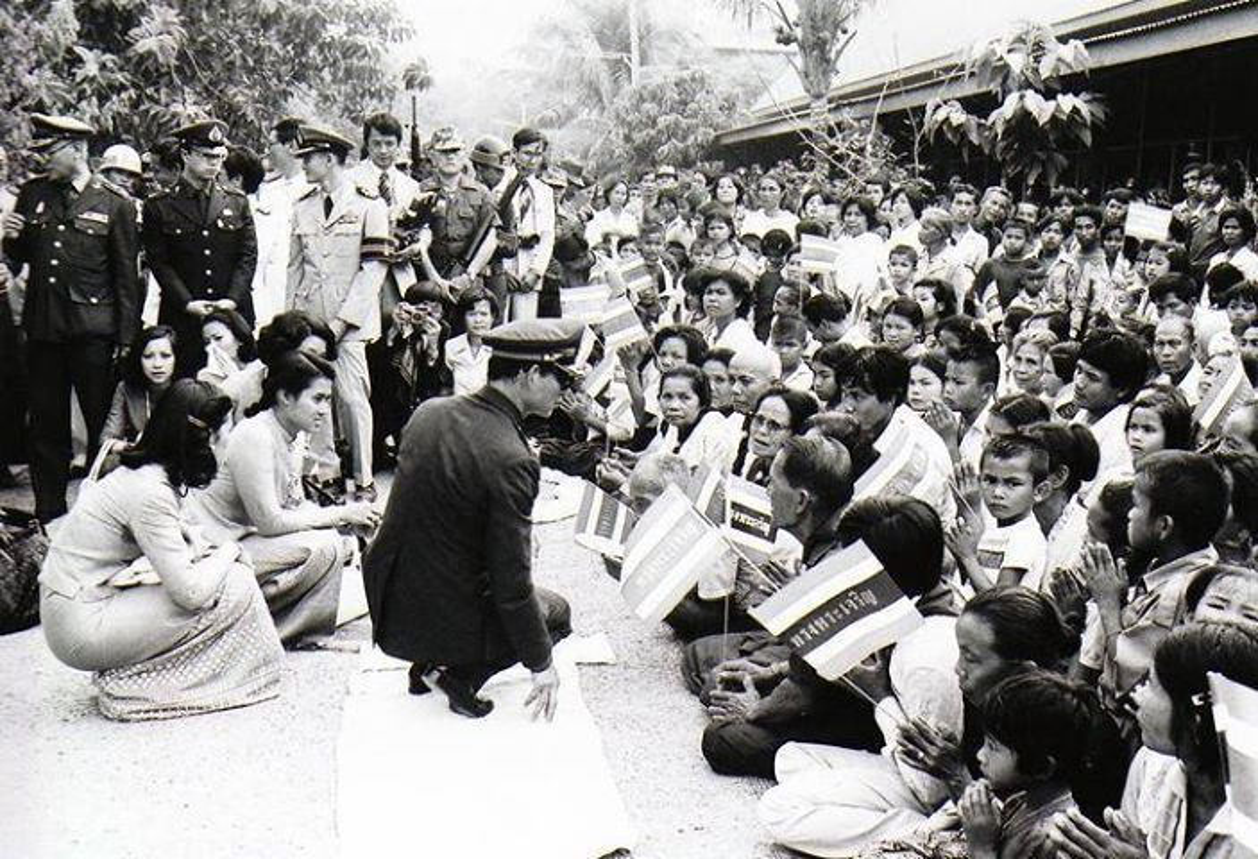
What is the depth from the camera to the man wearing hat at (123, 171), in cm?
794.1
